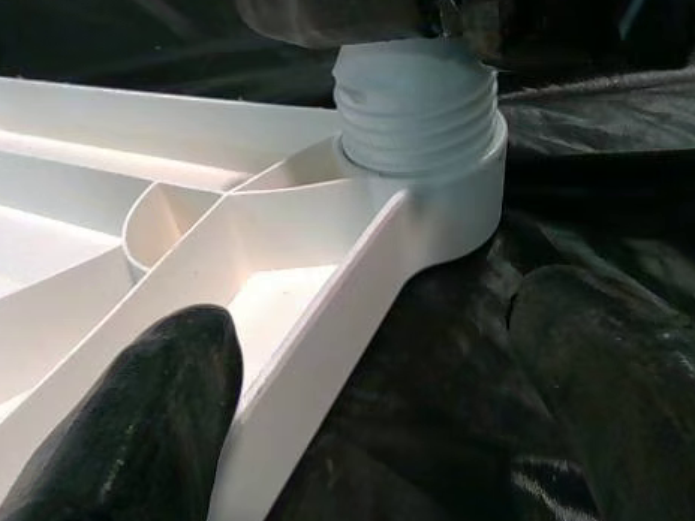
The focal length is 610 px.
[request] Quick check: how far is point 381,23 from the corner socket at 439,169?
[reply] ~0.051 meters
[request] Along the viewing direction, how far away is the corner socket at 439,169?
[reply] ~0.163 meters
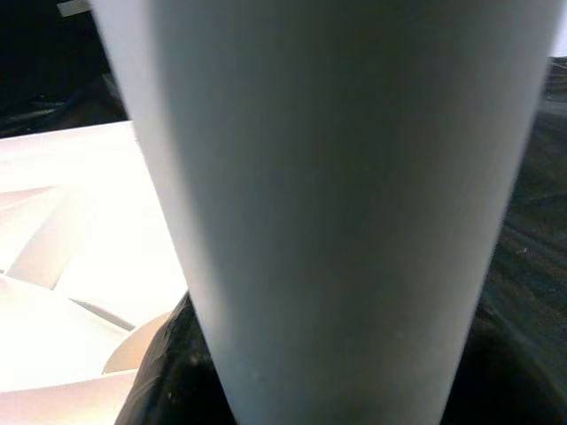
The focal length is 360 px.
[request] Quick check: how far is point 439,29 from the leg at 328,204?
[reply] ~0.023 meters
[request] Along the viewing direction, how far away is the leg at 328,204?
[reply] ~0.045 meters
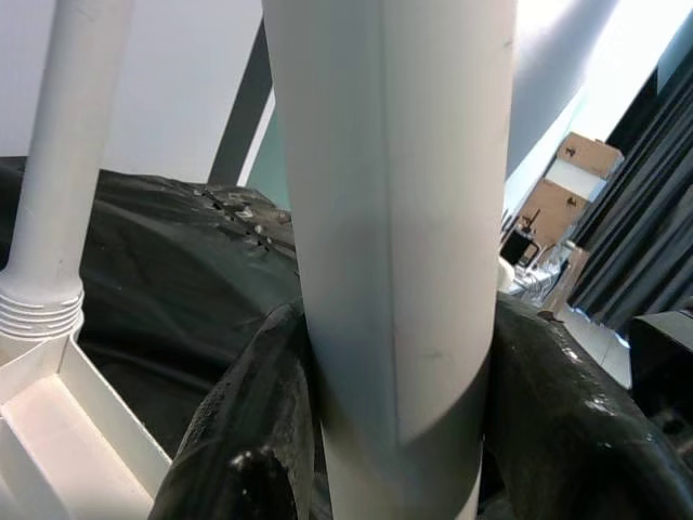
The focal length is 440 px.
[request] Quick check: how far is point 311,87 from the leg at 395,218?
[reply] ~0.022 meters
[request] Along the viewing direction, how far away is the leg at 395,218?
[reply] ~0.061 meters
